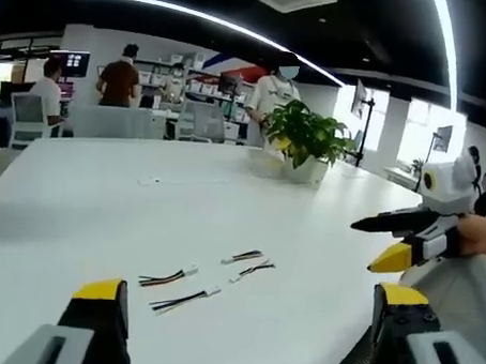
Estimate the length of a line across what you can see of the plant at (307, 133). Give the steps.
Real size: about 31.7 cm
Endpoints: (282, 106), (334, 162)
Apparent size = sqrt((334 - 282)^2 + (162 - 106)^2) = 76 px
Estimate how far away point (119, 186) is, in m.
0.498
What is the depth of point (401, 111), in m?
4.700
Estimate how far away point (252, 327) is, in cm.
23.3
